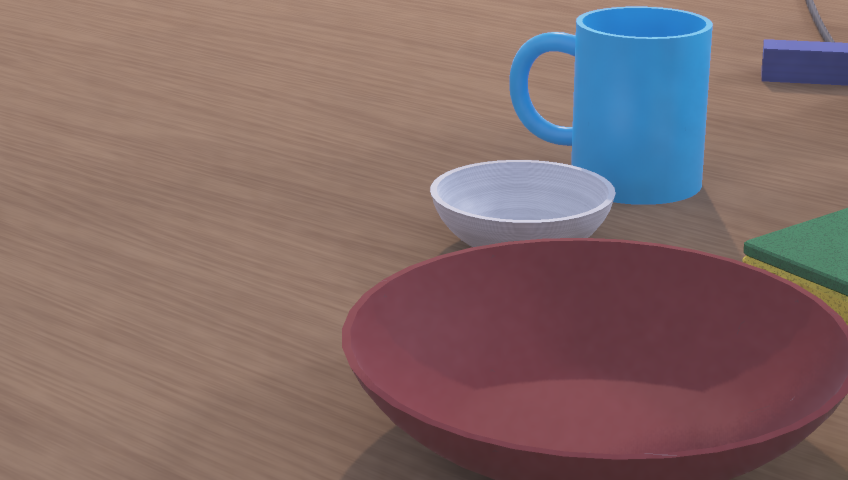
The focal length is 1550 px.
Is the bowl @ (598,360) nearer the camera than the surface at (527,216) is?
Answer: yes
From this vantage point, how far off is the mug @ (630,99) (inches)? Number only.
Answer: 29.6
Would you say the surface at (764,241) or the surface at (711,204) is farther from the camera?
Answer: surface at (711,204)
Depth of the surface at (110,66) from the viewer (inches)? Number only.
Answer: 40.0
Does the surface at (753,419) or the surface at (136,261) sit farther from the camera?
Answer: surface at (136,261)
